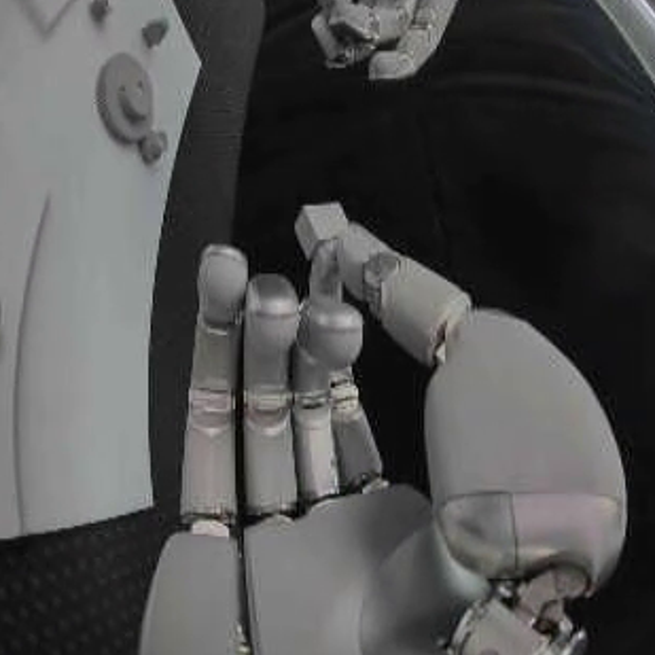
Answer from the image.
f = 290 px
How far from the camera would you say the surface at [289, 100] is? around 76.4 cm
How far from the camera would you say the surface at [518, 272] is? around 57.5 cm
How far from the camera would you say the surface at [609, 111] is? around 57.6 cm
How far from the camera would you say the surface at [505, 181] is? around 61.6 cm
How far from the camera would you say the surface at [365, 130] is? around 70.5 cm
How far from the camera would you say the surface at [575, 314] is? around 52.0 cm
